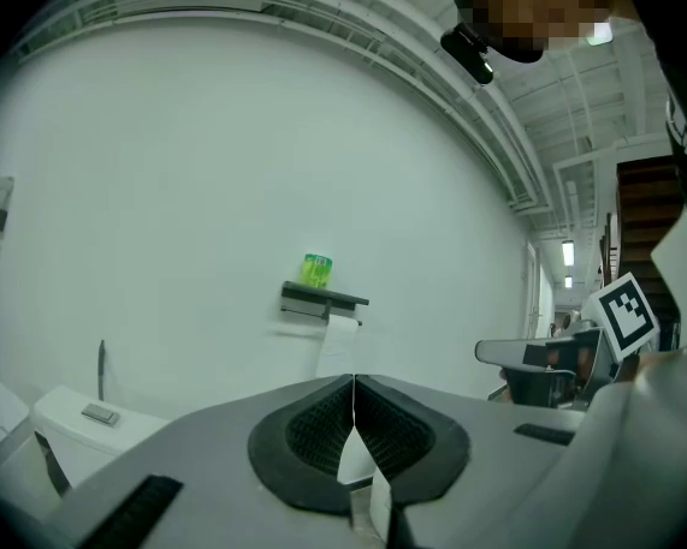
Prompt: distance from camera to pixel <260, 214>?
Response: about 0.575 meters

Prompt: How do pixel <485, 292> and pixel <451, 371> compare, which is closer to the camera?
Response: pixel <451, 371>

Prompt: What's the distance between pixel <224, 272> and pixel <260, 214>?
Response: about 0.223 meters

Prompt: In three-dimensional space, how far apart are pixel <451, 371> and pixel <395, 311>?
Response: about 0.684 meters

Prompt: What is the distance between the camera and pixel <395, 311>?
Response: about 0.785 meters

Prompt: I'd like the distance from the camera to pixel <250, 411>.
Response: about 0.059 meters

